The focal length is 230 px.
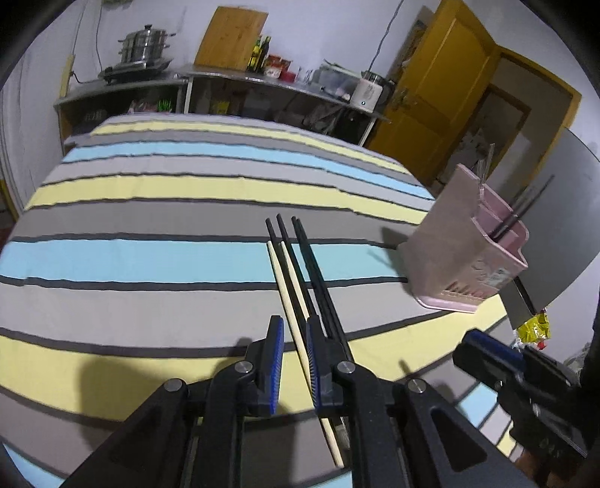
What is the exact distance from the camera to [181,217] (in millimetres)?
199

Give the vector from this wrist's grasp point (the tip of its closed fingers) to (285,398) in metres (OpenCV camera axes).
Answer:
(-0.007, 0.055, 0.004)

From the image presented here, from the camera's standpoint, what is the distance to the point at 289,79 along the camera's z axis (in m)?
1.041

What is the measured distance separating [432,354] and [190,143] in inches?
16.38

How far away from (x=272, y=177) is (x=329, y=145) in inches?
9.34

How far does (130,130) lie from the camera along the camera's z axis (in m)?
0.277

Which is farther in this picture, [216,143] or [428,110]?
[428,110]

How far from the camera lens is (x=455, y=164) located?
275.6cm

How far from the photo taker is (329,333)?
0.572 ft

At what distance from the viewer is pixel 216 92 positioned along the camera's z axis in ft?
3.295

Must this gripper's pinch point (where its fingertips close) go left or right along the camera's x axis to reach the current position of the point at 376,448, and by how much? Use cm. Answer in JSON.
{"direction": "right", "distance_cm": 2.1}

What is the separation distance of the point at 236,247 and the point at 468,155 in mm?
4141

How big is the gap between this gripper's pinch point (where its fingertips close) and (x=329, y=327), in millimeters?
57

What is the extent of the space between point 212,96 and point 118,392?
4.731 feet

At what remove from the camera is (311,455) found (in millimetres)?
112

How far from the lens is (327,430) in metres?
0.125

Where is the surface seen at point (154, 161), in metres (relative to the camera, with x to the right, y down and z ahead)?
(-0.187, -0.132, 0.239)

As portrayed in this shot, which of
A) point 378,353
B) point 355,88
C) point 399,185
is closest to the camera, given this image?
point 378,353

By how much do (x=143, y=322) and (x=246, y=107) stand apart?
1.423 meters

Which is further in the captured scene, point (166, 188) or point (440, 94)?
point (440, 94)

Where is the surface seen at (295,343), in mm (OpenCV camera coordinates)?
(-1, 59, 162)

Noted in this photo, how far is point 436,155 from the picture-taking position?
5.064 ft

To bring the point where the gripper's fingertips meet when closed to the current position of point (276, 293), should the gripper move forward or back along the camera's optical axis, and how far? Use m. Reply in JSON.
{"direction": "forward", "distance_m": 0.053}

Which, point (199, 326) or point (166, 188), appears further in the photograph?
point (166, 188)

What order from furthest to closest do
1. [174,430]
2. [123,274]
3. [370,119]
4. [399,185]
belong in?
[370,119] > [399,185] > [123,274] > [174,430]

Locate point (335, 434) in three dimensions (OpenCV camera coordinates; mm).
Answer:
(26, 118, 125)

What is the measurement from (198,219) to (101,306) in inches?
4.77
